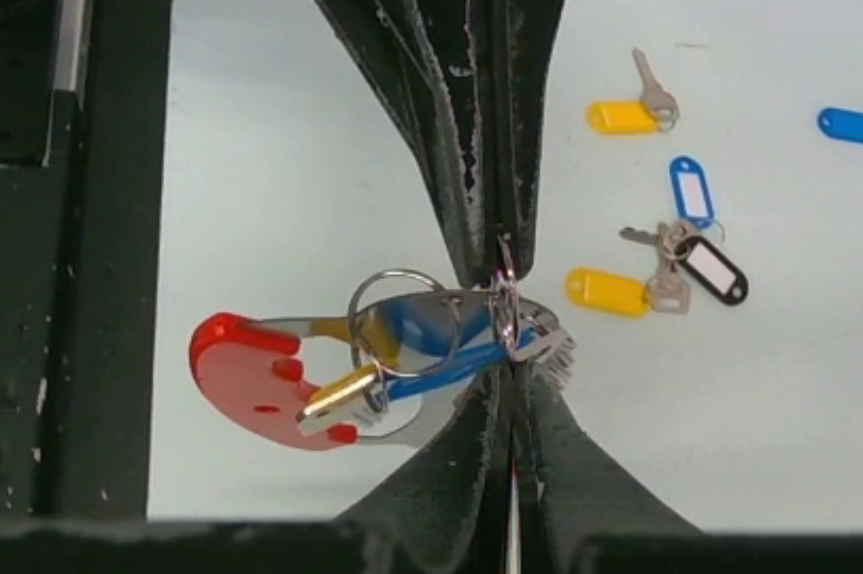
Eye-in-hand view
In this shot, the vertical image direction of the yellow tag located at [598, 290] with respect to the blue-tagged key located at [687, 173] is down.
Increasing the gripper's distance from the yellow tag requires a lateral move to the left.
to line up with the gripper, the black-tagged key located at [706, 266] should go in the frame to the left.
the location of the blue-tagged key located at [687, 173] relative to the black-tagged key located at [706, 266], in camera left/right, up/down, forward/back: 0.5 cm to the left, 5.6 cm up and 2.9 cm forward
